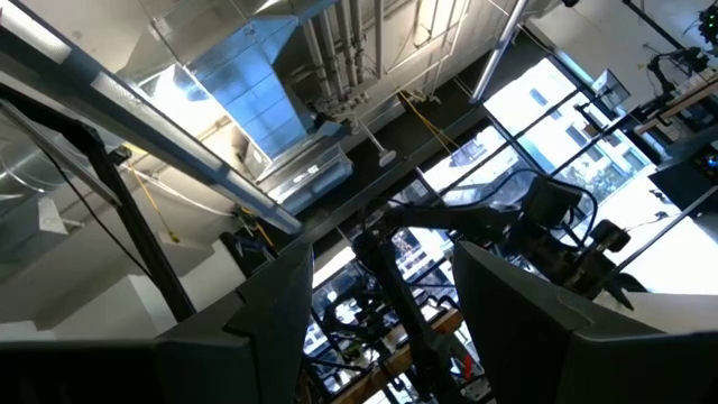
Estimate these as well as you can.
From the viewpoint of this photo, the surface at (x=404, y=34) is 3.75 meters away.
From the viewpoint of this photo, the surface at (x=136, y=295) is 4.36 meters away.
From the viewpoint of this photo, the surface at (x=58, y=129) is 0.82 meters away.
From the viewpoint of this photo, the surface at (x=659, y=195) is 3.61 meters away.
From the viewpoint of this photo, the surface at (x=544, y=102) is 4.35 meters away.
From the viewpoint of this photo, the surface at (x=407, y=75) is 4.37 meters away.
